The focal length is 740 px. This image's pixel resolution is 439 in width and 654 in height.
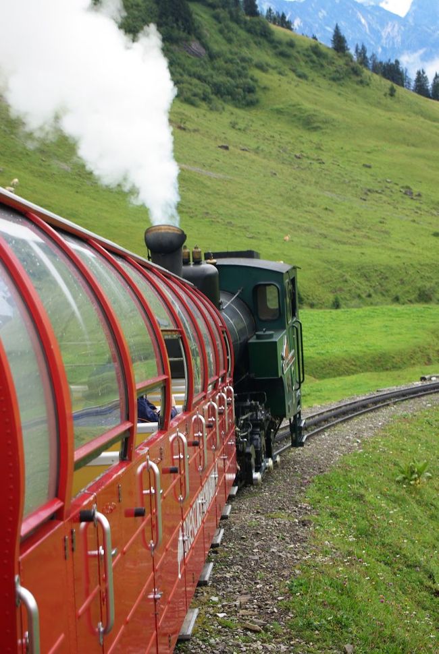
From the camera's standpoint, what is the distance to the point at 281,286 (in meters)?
12.7

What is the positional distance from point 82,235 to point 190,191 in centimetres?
6916

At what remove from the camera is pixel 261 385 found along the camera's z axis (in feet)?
42.3

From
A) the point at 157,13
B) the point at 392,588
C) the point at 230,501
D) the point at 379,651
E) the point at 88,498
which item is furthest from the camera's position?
the point at 157,13

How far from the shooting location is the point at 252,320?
42.0ft

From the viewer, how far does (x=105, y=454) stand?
4.04 meters

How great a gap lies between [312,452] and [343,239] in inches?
2289

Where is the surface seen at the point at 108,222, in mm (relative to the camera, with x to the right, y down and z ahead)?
(-8518, -8000, 56531)

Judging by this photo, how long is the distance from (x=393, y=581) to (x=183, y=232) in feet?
16.1

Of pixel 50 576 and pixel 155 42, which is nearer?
pixel 50 576

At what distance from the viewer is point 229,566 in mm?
8016

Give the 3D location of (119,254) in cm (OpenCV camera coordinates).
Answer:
(-72, -52, 530)

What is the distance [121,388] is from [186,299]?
350cm

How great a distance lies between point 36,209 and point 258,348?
28.6ft

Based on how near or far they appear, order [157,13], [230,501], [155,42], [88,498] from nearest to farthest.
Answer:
[88,498], [230,501], [155,42], [157,13]

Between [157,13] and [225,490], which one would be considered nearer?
[225,490]

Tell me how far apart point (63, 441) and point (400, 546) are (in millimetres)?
7640

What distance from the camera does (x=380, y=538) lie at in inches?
377

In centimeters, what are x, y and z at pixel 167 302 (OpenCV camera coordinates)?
(-43, -21, 615)

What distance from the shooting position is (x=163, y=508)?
16.5ft

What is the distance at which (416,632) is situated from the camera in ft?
23.3

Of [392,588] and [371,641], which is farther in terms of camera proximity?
[392,588]

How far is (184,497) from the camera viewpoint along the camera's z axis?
234 inches
